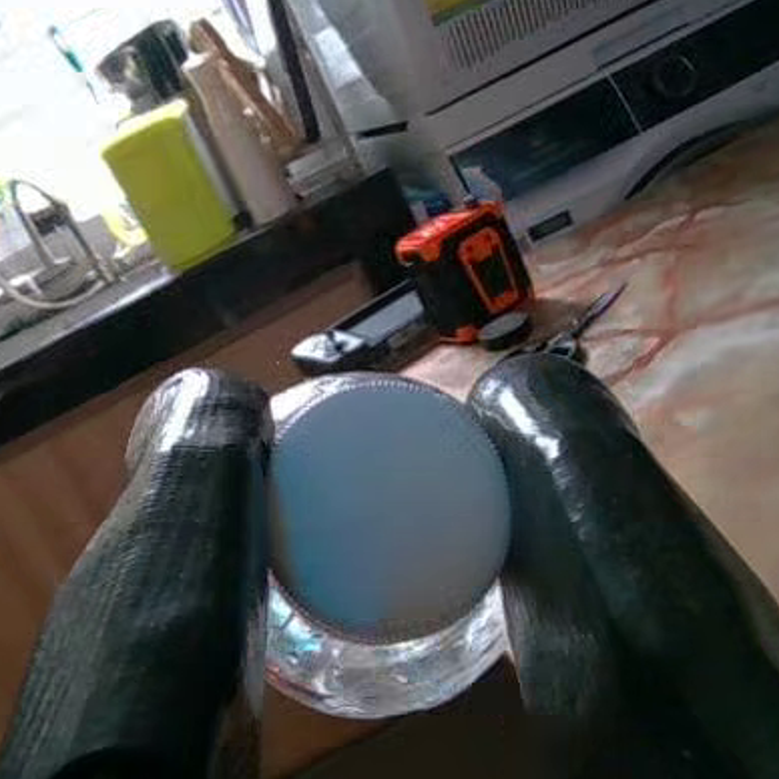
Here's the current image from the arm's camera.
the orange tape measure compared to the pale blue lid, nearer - the pale blue lid
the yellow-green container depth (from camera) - 113 centimetres
